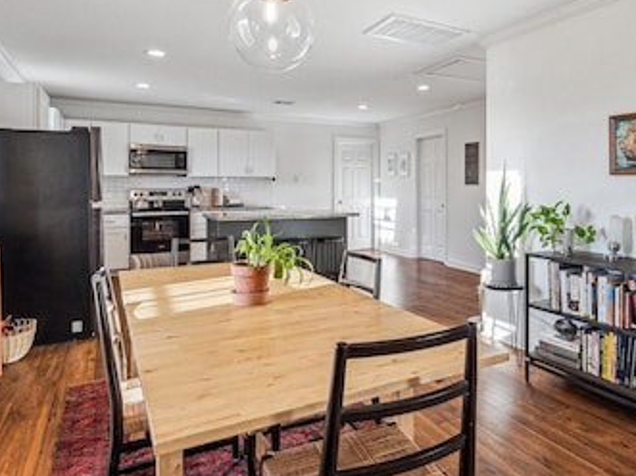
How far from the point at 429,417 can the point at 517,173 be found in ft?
6.31

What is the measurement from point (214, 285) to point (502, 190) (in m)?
2.27

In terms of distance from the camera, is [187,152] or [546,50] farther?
[187,152]

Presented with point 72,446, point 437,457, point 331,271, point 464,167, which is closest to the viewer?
point 437,457

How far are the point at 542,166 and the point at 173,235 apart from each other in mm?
5292

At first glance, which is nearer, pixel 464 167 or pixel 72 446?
pixel 72 446

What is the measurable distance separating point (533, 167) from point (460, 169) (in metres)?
3.61

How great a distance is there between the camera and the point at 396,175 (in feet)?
28.5

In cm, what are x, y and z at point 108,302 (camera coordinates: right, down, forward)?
(-67, 20, 184)

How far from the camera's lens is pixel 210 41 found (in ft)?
14.0

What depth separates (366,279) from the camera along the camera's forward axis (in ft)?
20.6

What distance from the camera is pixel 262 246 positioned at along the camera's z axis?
2154 millimetres

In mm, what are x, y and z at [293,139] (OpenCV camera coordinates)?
(-354, -1739, 8644)

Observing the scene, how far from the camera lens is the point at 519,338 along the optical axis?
3.72 metres

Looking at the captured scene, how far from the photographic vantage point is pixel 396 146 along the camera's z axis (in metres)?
8.62

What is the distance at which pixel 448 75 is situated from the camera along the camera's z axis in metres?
5.10

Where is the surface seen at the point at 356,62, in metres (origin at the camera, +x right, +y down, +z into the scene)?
(0.40, -1.74, 4.74)

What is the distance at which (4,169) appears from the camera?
13.7ft

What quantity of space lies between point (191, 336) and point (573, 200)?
2.61 metres

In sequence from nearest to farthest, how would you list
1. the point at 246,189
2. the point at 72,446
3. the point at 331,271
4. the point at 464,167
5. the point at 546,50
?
the point at 72,446 → the point at 546,50 → the point at 331,271 → the point at 464,167 → the point at 246,189

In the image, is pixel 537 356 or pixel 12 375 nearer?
pixel 537 356

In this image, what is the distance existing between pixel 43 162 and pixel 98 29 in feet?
3.66

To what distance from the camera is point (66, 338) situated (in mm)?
4446
